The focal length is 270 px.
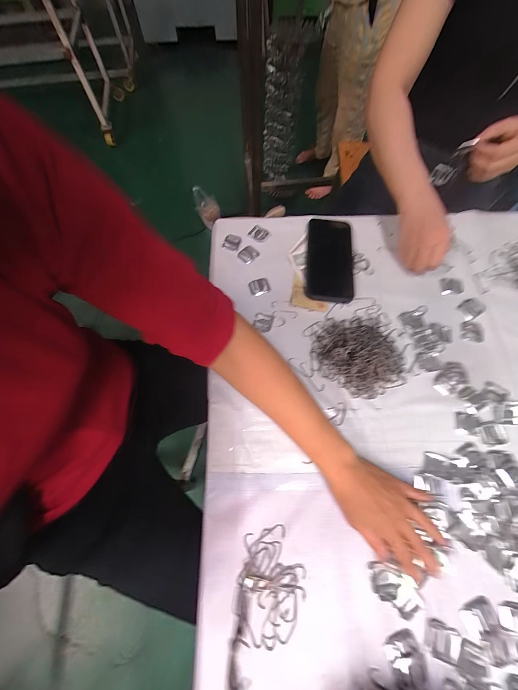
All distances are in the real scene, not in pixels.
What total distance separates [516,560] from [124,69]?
9.453 ft

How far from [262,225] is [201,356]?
1.074 ft

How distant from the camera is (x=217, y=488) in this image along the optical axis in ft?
1.148

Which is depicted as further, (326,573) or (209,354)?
(326,573)

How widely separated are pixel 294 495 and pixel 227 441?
110mm

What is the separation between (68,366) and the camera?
0.230 metres

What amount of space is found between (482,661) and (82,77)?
2.426 metres

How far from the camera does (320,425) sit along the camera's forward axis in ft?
1.034

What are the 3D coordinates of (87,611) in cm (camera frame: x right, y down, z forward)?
(-58.5, 91.1, 92.5)

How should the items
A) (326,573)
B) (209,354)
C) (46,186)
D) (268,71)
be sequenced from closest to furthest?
(46,186) < (209,354) < (326,573) < (268,71)

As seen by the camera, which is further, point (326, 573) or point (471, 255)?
point (471, 255)

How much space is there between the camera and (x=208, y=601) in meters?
0.306

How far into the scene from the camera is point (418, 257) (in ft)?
1.456

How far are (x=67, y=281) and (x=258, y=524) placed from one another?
0.331 metres

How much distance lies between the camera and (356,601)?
0.308 meters

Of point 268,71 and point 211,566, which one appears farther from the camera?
point 268,71

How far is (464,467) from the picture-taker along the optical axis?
0.358 meters

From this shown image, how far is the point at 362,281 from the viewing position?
0.474 m

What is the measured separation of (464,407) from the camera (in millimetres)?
391

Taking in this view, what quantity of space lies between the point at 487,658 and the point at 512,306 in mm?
470

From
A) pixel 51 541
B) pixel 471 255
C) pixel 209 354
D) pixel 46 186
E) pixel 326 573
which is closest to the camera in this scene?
pixel 46 186

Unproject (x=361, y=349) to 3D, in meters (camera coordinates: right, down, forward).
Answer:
(0.144, 0.006, 0.381)

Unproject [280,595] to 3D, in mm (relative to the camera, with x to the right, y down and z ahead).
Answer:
(25, 287, 309)
